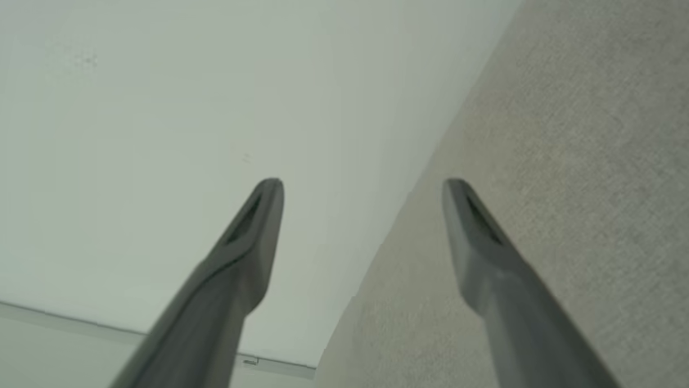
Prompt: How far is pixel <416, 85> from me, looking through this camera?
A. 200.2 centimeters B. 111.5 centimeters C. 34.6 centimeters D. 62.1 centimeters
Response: D. 62.1 centimeters

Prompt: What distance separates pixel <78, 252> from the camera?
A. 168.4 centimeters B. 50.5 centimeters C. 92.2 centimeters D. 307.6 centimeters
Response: C. 92.2 centimeters

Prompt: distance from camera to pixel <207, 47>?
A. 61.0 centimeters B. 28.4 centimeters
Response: A. 61.0 centimeters

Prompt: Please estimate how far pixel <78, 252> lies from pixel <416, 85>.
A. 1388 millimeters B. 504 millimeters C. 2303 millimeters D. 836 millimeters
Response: D. 836 millimeters

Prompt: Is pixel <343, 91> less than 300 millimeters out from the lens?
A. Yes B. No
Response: B. No

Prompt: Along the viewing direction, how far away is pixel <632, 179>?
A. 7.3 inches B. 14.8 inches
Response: A. 7.3 inches

